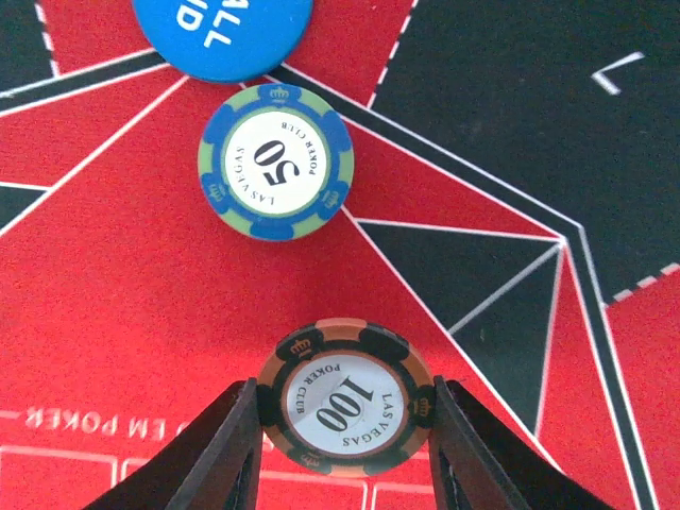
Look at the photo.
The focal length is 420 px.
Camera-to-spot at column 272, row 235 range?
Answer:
Its depth is about 10.8 cm.
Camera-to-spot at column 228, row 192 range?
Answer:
Its depth is about 10.6 cm.
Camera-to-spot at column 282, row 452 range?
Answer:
Its depth is about 7.2 cm.
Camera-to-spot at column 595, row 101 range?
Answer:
Its depth is about 11.4 cm.
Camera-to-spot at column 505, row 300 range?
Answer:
Its depth is about 11.8 cm.
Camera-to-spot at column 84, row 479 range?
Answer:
Its depth is about 12.1 cm.
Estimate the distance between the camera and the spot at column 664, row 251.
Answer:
That's 11.7 cm.
